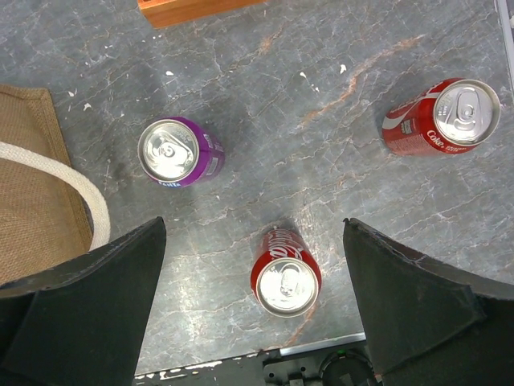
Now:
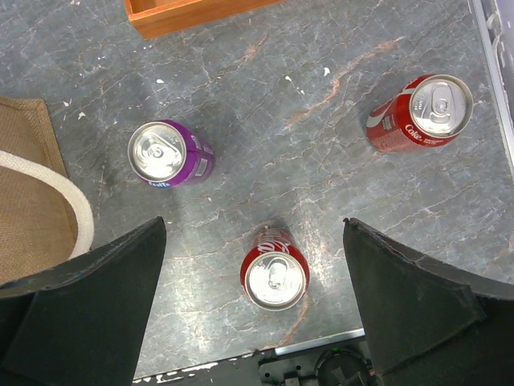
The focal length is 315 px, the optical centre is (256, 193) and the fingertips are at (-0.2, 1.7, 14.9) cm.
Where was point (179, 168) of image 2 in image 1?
[191, 169]
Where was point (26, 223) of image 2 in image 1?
[42, 219]
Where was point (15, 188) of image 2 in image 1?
[28, 183]
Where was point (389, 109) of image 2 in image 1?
[409, 113]
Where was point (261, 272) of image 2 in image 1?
[273, 277]
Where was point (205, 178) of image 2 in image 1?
[214, 176]
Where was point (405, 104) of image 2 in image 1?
[429, 108]
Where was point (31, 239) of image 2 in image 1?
[48, 235]
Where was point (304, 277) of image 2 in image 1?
[317, 284]
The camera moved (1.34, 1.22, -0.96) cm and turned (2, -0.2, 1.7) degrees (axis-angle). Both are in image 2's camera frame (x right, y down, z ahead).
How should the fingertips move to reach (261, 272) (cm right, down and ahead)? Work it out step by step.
Match in image 1: (273, 277)
Lens distortion: small
With the camera's turn undone = (273, 277) rotated by (-2, 0.2, -1.7) degrees = (277, 288)
Disparity in x = 277 - 261 = 16 px
Pixels from centre = 277 - 256 = 21 px
Depth = (focal length · move right - pixels from centre · move ahead) / disparity = (315 · 1.34 - 21 · (-0.96)) / 16 = (422.1 - (-20.16)) / 16 = 442.26 / 16 = 27.6 cm
Right of the camera = (x - centre x) · depth / focal length = (261 - 256) · 27.6 / 315 = 0.4 cm
Down from the camera = (y - centre y) · depth / focal length = (272 - 193) · 27.6 / 315 = 6.9 cm
From the fingertips = (right, down, depth) - fingertips = (0.4, 6.9, 27.6) - (-0.2, 1.7, 14.9) = (0.6, 5.2, 12.7) cm
If I closed now, would that point be between the fingertips? no
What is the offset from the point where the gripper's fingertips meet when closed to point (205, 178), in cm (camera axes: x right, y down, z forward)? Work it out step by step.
Match in image 1: (214, 176)
Lens distortion: small
With the camera's turn undone = (214, 176) rotated by (-2, 0.2, -1.7) degrees = (215, 188)
Disparity in x = 215 - 205 = 10 px
Pixels from centre = 215 - 256 = -41 px
Depth = (focal length · move right - pixels from centre · move ahead) / disparity = (315 · 1.34 - (-41) · (-0.96)) / 10 = (422.1 - 39.36) / 10 = 382.74 / 10 = 38.3 cm
Right of the camera = (x - centre x) · depth / focal length = (205 - 256) · 38.3 / 315 = -6.2 cm
Down from the camera = (y - centre y) · depth / focal length = (178 - 193) · 38.3 / 315 = -1.8 cm
From the fingertips = (right, down, depth) - fingertips = (-6.2, -1.8, 38.3) - (-0.2, 1.7, 14.9) = (-6.0, -3.5, 23.4) cm
If I closed now, would that point be between the fingertips? no
